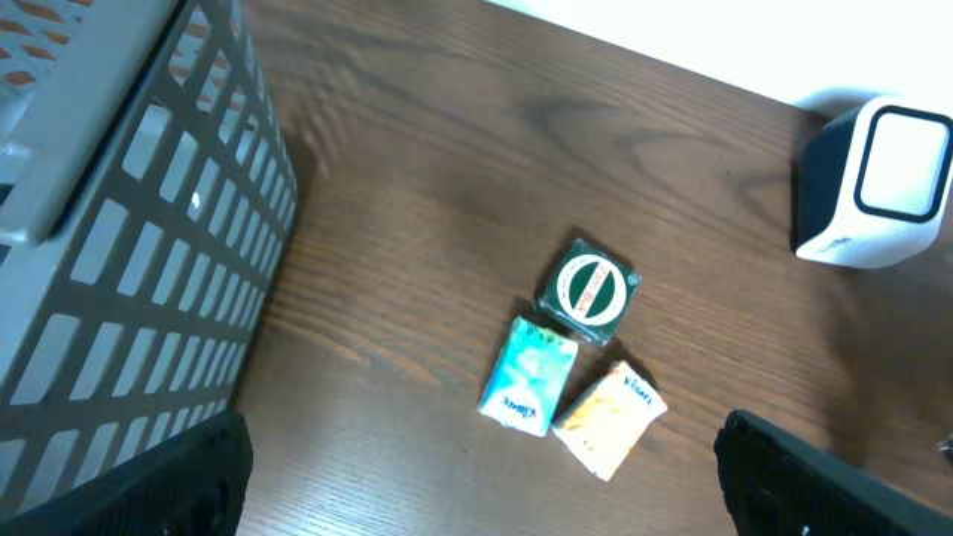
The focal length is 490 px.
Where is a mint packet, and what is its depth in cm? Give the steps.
Pixel: (538, 355)
Endpoints: (510, 426), (548, 329)
Size in the image = √((548 − 510)² + (426 − 329)²) = 104 px
Real size ≈ 7.6 cm
Distance = focal length × real size / size in the image = 490 × 7.6 / 104 = 35.8 cm
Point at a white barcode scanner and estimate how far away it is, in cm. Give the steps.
Pixel: (871, 192)
Endpoints: (861, 266), (886, 97)
Size in the image = √((886 − 861)² + (266 − 97)²) = 171 px
Real size ≈ 14.1 cm
Distance = focal length × real size / size in the image = 490 × 14.1 / 171 = 40.4 cm
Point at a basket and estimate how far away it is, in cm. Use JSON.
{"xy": [151, 183], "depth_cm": 16.5}
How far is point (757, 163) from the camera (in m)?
0.451
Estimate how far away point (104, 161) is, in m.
0.131
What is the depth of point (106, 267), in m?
0.151
